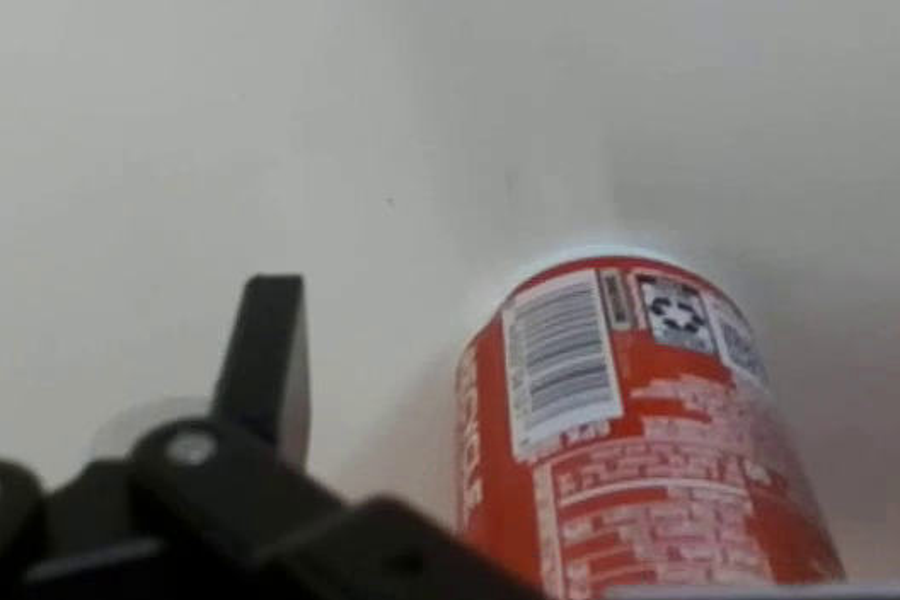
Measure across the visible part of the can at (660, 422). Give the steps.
Actual span ≈ 5.2 cm
Endpoints: (455, 440), (778, 413)
Span in pixels = √((778 − 455)² + (440 − 413)²) = 324 px
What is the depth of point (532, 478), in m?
0.18
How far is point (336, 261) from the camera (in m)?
0.23
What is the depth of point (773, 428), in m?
0.20
